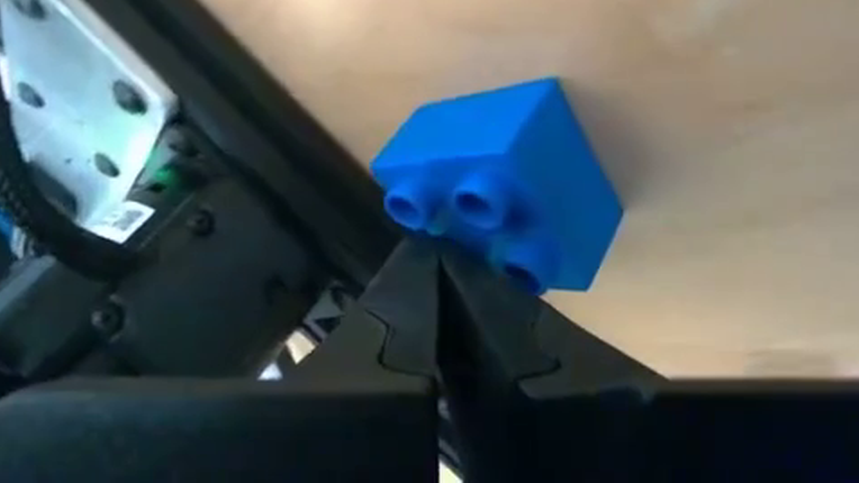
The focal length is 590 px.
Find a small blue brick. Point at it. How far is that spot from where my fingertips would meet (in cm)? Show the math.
Where the fingertips would meet: at (428, 265), depth ≈ 11.0 cm
Small blue brick: at (503, 186), depth ≈ 8.2 cm
Ahead = object depth - fingertip depth = 8.2 - 11.0 = -2.8 cm
Right of the fingertips ≈ 0.8 cm
Down from the fingertips ≈ -1.6 cm
Total distance = sqrt(ahead^2 + right^2 + down^2) = sqrt((-2.8)^2 + 0.8^2 + (-1.6)^2) = 3.3 cm
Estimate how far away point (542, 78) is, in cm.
9.1
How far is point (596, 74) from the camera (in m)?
0.09
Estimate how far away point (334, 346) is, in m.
0.07
